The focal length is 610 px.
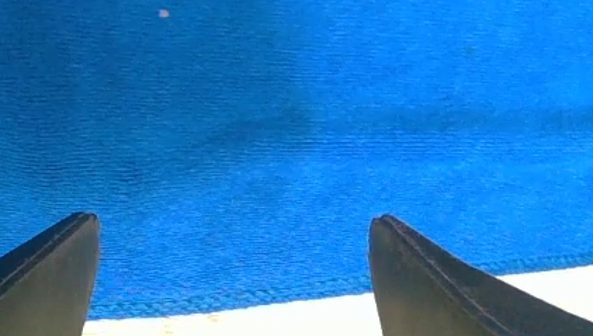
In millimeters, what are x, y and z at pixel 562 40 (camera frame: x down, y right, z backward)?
(-43, 88, -208)

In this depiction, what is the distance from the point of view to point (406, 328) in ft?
0.397

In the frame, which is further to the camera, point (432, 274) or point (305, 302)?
point (305, 302)

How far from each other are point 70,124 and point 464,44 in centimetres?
12.2

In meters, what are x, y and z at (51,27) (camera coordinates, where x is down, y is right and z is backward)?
(-0.035, -0.061, -0.143)

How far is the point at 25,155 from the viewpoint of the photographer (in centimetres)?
15.7

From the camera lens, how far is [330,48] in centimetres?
17.6

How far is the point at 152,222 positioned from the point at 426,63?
9.8 centimetres

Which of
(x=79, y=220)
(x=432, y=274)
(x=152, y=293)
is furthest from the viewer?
(x=152, y=293)

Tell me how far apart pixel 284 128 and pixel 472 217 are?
90 mm

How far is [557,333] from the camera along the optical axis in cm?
8.1

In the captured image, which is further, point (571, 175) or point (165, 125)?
point (571, 175)

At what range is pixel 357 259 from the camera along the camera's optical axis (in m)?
0.223

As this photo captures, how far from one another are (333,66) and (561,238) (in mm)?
139

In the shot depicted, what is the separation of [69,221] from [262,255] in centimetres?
8.3

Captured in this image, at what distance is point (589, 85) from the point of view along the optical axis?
0.730 feet

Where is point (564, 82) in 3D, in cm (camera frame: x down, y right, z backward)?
(-3.0, 9.2, -21.7)

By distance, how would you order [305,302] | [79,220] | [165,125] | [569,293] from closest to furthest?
[79,220]
[165,125]
[305,302]
[569,293]

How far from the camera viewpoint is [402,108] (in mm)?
197

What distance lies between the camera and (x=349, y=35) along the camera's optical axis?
0.177 m

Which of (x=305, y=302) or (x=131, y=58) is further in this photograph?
(x=305, y=302)

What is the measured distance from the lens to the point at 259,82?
0.567 feet

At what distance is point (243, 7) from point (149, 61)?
0.095ft
